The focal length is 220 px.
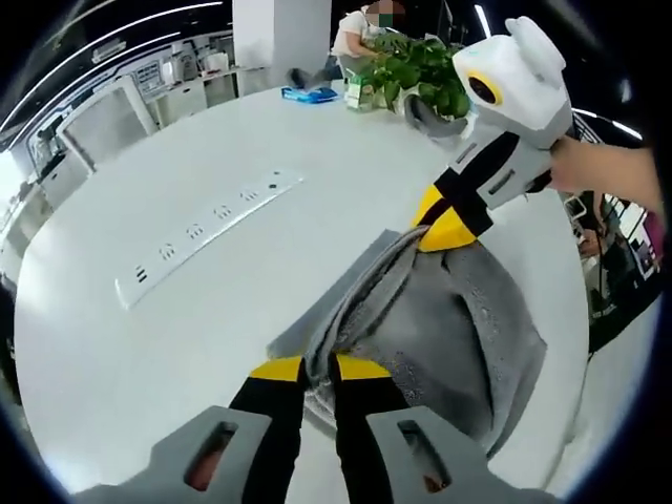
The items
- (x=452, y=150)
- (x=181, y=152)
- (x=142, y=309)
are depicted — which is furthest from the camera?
(x=452, y=150)

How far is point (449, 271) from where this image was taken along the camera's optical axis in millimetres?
161

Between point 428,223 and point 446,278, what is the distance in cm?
4.9

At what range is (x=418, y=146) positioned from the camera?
40.2cm

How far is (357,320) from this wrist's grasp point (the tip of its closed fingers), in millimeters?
26

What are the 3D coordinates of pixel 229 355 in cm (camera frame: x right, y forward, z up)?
(-7.8, 15.0, -7.9)

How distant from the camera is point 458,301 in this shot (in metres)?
0.147

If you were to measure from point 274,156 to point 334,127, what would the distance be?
0.594 ft

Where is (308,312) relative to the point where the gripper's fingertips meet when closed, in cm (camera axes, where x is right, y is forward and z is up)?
(-1.3, 4.2, 0.7)

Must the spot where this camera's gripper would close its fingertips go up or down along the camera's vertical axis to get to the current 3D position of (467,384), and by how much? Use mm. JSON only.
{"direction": "down", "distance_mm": 35}

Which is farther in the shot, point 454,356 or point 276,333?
point 276,333

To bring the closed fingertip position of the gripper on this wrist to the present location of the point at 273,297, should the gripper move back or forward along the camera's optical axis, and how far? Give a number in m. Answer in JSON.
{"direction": "forward", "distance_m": 0.060}

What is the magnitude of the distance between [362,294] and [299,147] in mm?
309

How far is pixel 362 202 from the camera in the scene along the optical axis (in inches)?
10.55

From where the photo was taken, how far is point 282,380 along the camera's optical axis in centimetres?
8.1

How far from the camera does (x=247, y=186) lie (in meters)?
0.278

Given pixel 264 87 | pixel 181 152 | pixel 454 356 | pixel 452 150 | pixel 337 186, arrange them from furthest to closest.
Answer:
1. pixel 264 87
2. pixel 452 150
3. pixel 181 152
4. pixel 337 186
5. pixel 454 356

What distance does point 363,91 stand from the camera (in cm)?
47.2

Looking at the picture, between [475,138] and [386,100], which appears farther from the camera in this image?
[386,100]

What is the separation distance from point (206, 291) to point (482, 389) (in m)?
0.237

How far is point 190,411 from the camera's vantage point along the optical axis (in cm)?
11.6

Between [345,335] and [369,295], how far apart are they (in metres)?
0.031

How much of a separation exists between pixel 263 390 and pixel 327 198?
0.761 feet

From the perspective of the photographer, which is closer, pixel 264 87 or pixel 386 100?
pixel 386 100

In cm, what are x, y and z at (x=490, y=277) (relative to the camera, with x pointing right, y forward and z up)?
(12.7, 14.0, -1.7)

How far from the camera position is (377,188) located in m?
0.289

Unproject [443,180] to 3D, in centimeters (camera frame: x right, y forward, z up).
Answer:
(9.5, 15.9, 6.3)
